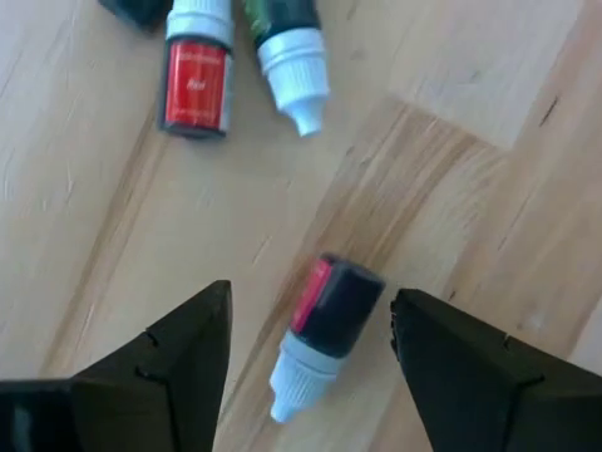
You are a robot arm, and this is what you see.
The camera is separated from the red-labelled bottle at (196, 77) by 10 centimeters.
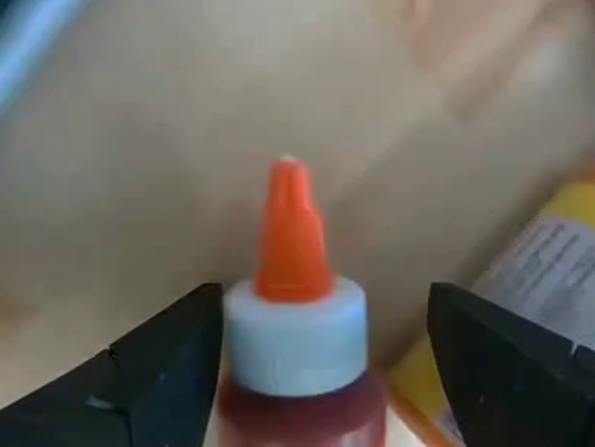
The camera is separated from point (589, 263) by 11 centimeters.
